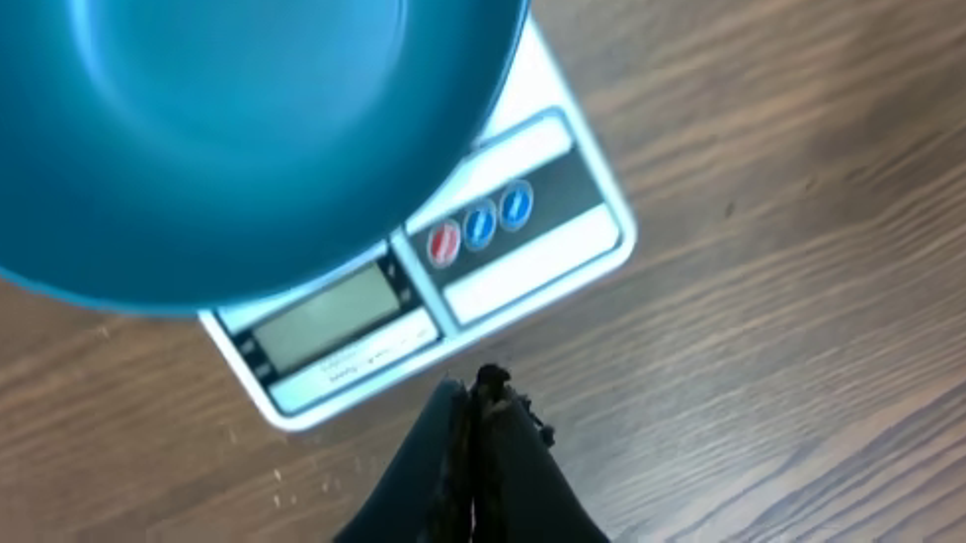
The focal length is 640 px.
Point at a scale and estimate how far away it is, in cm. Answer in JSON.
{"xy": [522, 230], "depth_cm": 22.6}
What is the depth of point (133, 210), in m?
0.181
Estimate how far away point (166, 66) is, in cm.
20.4
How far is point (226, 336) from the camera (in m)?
0.229
